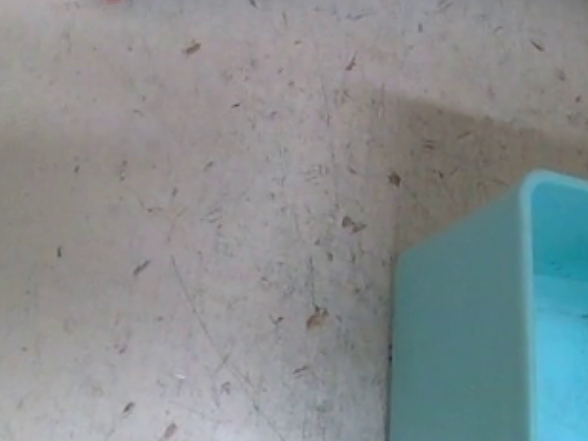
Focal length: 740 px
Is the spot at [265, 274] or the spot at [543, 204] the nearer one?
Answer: In this photo, of the spot at [265, 274] and the spot at [543, 204], the one closer to the camera is the spot at [543, 204].
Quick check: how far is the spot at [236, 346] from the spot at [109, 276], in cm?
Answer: The vector from the spot at [236, 346] to the spot at [109, 276] has a length of 4.2 centimetres.
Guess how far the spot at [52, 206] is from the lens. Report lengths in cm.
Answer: From the lens, the spot at [52, 206] is about 20.4 centimetres away.
